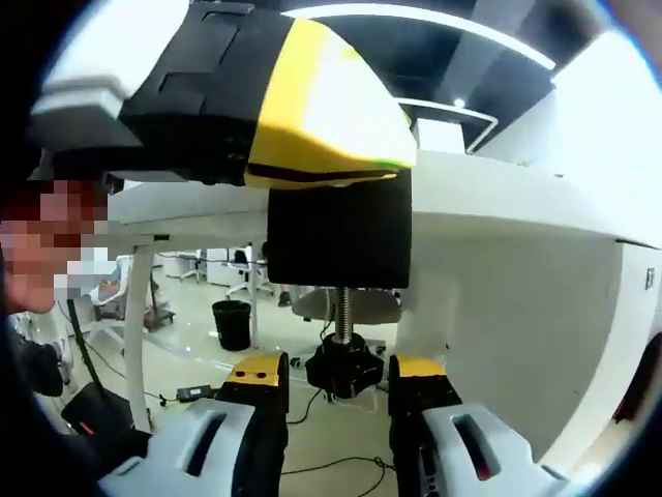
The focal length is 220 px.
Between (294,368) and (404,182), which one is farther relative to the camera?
(294,368)

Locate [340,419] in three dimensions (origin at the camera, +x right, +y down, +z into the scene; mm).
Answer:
(-3, 678, 673)

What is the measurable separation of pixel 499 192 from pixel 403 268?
4.8 cm

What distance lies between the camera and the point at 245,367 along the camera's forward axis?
0.08 meters

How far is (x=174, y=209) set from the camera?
3.04 inches

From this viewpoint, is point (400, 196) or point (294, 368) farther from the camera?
point (294, 368)

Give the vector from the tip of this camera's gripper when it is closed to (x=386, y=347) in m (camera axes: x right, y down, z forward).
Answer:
(0.284, 0.593, 1.191)

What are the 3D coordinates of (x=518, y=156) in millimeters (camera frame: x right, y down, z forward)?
(2519, -1310, 2133)

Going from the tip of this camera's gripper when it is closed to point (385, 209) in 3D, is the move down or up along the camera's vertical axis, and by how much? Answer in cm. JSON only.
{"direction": "up", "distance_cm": 6.7}

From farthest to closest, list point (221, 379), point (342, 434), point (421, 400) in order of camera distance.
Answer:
point (221, 379)
point (342, 434)
point (421, 400)

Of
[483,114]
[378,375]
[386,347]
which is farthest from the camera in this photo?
[483,114]

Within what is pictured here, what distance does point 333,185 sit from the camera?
0.209 feet

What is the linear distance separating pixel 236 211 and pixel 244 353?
4.516 ft

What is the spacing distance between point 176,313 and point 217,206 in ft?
7.08

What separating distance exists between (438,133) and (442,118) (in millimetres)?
321

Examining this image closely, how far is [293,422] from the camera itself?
636mm

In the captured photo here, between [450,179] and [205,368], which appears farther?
[205,368]

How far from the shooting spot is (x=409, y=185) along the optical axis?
64 millimetres

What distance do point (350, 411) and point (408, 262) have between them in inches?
37.06

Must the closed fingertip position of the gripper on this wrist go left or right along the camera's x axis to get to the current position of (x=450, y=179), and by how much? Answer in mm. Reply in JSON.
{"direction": "right", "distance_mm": 26}

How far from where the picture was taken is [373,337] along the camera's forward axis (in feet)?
4.96

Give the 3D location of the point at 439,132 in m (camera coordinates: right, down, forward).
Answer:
(1.484, -1.780, 2.747)

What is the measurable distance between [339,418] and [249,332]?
86.1cm

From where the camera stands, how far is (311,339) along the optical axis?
145.3 cm

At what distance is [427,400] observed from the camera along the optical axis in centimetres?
5.6

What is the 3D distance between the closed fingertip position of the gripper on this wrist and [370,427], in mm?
813

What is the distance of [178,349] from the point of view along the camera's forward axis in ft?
3.27
